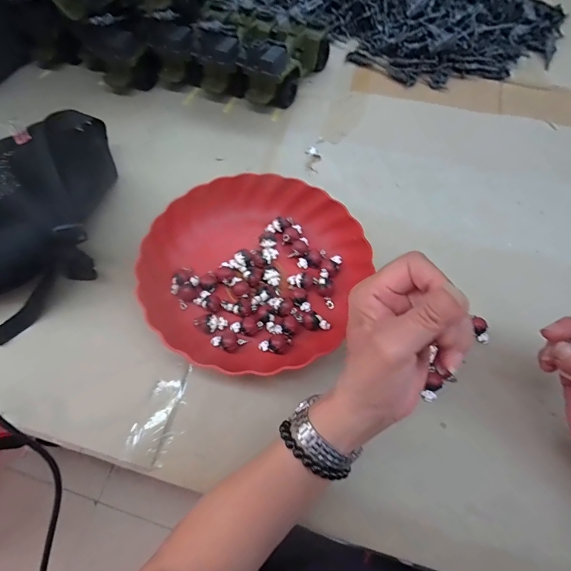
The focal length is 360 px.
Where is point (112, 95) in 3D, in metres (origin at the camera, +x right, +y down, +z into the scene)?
(-0.297, -0.326, 0.586)

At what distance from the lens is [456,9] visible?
0.678 m

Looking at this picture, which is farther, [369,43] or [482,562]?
[369,43]

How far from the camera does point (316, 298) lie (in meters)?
0.408

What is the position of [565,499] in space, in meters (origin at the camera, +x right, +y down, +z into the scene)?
(0.245, 0.188, 0.343)

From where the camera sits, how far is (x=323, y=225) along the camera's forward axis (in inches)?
17.21

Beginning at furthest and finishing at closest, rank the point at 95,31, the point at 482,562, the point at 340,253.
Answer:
the point at 95,31 → the point at 340,253 → the point at 482,562

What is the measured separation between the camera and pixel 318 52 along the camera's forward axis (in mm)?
593

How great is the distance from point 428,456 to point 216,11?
708 millimetres

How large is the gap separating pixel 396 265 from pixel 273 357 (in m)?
0.180

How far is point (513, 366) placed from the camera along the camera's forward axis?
0.395 meters

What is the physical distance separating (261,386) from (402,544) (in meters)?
0.179

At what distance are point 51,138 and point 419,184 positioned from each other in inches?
18.74

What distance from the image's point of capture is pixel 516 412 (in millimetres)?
374

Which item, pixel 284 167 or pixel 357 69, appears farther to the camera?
pixel 357 69

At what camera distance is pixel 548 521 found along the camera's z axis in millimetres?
335

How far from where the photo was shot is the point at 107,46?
521mm

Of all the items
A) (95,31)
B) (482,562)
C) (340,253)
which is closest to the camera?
(482,562)

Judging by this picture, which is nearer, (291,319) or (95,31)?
(291,319)

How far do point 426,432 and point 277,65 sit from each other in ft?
1.648

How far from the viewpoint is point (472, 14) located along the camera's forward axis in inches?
24.80

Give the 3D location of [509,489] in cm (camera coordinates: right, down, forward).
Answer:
(19.9, 18.2, 34.4)

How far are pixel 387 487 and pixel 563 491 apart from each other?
0.155m
